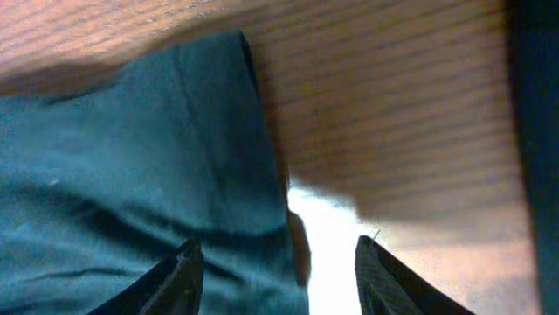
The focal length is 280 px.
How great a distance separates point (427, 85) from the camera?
9.3 cm

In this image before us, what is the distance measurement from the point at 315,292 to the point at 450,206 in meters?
0.064

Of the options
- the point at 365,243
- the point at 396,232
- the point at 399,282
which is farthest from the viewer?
the point at 396,232

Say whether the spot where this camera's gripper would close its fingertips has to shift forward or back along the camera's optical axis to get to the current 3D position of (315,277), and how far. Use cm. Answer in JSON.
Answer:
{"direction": "forward", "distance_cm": 2.5}

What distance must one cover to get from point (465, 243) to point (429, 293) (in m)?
0.058

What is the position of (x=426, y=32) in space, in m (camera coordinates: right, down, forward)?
(0.048, -0.039, 0.089)

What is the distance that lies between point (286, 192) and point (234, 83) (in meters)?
0.046

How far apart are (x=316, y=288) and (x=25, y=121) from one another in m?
0.136

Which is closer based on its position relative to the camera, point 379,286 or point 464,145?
point 379,286

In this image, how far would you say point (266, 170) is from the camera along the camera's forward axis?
0.351ft

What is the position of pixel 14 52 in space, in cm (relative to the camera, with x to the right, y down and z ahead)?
(-10.6, -4.2, 11.3)

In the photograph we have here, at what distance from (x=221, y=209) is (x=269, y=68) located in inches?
2.23

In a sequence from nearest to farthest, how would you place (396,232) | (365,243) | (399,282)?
(399,282) → (365,243) → (396,232)

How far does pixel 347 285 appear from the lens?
4.66 inches

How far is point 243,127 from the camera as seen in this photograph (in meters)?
0.103

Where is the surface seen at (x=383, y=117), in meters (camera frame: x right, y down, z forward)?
(0.037, -0.013, 0.098)

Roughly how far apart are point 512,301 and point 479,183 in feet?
0.170

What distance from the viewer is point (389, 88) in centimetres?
9.5

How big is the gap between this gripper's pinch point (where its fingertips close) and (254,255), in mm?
21

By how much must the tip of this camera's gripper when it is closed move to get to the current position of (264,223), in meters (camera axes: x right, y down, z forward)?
(-0.005, -0.008, 0.018)

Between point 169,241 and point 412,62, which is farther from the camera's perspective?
point 169,241

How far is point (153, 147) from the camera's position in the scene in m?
0.108

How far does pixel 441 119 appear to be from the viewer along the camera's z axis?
9.5cm

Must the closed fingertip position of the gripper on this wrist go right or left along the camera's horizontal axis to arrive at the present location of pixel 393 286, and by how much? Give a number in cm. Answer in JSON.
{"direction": "right", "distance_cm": 2.7}

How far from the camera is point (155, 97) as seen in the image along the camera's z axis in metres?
0.102

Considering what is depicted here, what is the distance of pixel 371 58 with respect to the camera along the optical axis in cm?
9.4

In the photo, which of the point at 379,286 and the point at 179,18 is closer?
the point at 379,286
